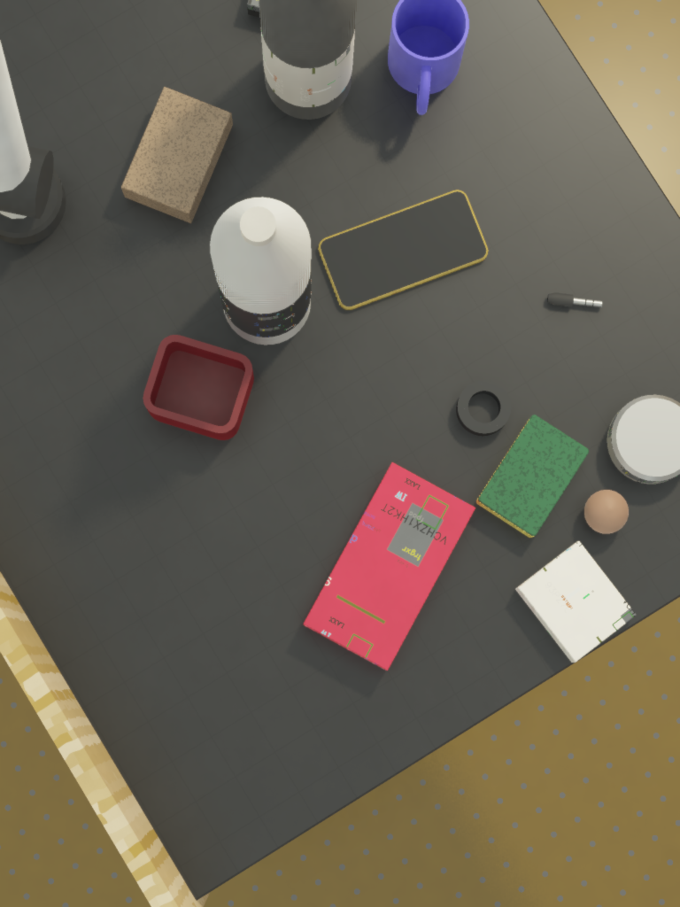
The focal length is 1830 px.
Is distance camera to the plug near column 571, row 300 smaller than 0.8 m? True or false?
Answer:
False.
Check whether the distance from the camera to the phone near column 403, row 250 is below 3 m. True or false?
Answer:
True.
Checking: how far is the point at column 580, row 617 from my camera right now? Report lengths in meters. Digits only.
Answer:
1.76
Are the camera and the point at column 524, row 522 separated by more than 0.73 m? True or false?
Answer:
True.
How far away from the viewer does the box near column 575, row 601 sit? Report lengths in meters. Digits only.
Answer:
1.76
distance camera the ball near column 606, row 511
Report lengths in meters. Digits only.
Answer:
1.76
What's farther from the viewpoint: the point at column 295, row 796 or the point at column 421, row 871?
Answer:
point at column 421, row 871
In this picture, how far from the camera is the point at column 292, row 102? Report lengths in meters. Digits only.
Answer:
1.80
